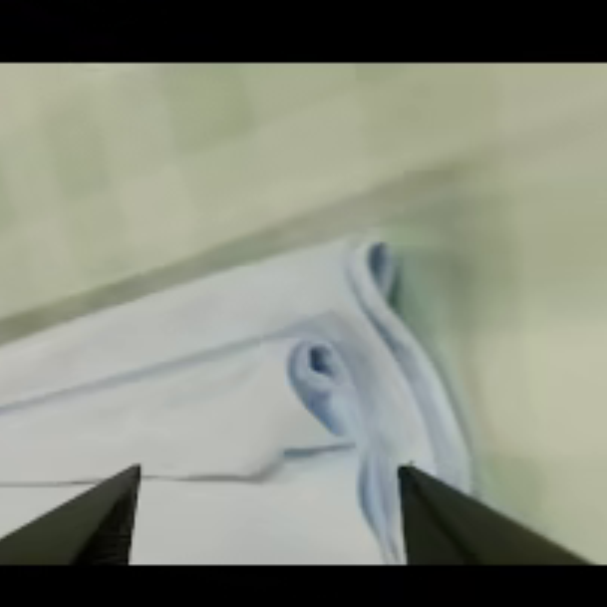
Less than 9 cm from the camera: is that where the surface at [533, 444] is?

nope

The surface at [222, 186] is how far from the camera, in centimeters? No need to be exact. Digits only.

26

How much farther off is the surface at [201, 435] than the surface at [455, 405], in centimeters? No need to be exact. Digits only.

8

